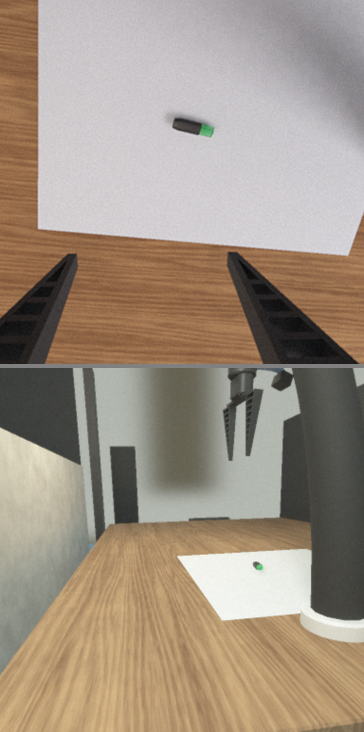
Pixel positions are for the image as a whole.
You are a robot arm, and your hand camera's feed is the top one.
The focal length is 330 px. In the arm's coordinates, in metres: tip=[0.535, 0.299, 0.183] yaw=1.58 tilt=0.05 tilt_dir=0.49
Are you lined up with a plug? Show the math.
Plug: at (192, 126)
Going straight down, the gripper lands at: (146, 146)
Error right in the picture ≈ 0.051 m
Error up in the picture ≈ 0.024 m
Picture right, in the arm's axes = (cos(yaw), sin(yaw)) = (cos(1.58), sin(1.58)) = (-0.009, 1.000)
Picture up, in the arm's axes = (-sin(yaw), cos(yaw)) = (-1.000, -0.009)
Move = error right × picture right + error up × picture up = 0.051 × (-0.009, 1.000) + 0.024 × (-1.000, -0.009) = (-0.024, 0.051) m
Target = tip + move = (0.535, 0.299) + (-0.024, 0.051) = (0.511, 0.350) m
Distance to move = √((-0.024)² + 0.051²) = 0.056 m
Lined up (within 0.02 m)? 0.056 ≥ 0.02, so no
